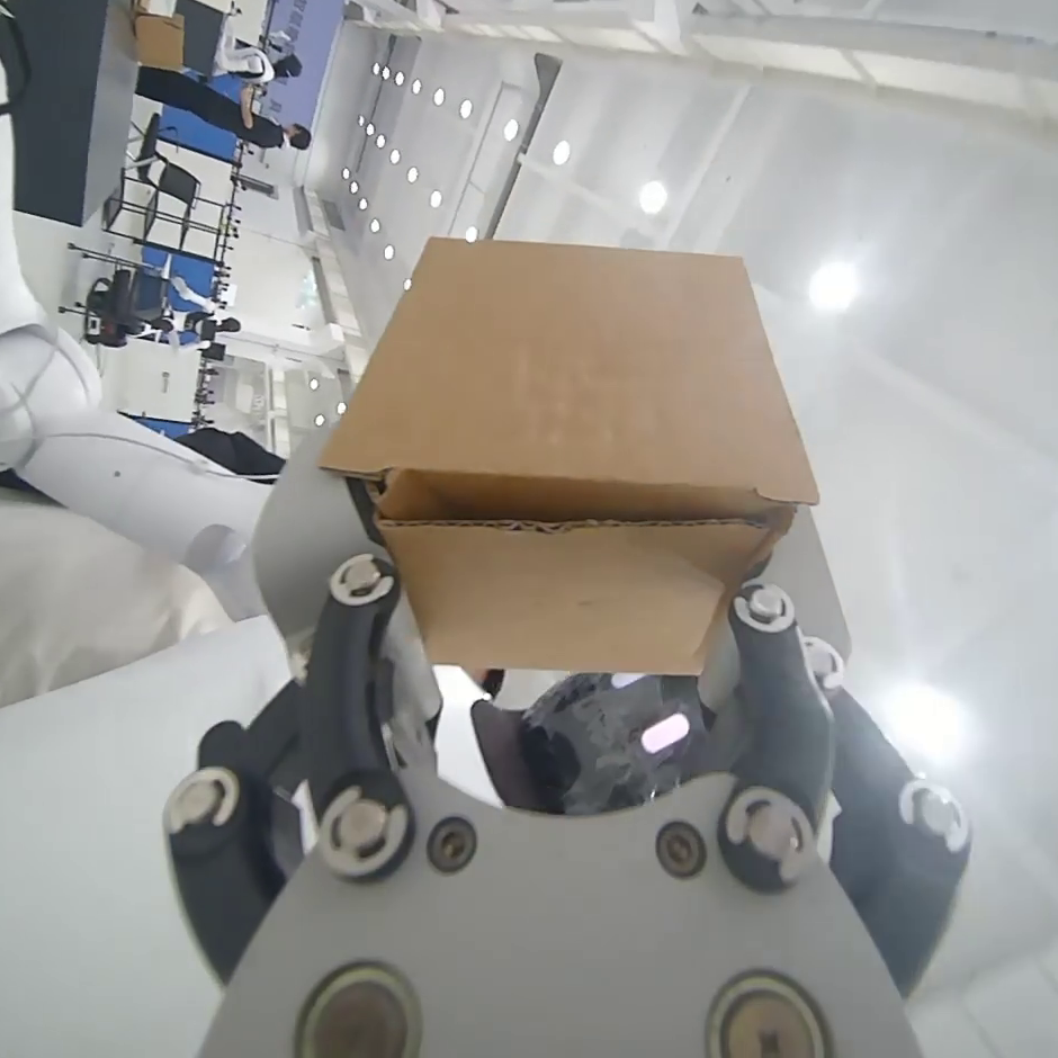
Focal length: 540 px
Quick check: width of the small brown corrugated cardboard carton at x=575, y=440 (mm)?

about 85 mm

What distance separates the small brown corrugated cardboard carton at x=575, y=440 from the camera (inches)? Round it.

about 4 in

